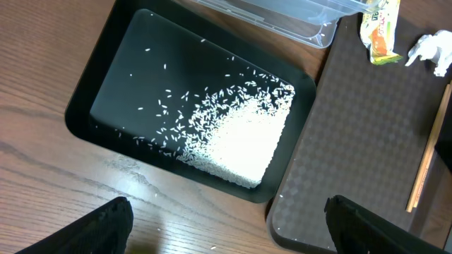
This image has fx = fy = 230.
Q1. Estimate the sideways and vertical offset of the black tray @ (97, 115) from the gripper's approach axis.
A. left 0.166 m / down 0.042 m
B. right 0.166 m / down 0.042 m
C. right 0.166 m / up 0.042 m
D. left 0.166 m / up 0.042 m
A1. A

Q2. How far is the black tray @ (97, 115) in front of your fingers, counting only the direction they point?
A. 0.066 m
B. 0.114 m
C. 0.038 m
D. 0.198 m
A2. D

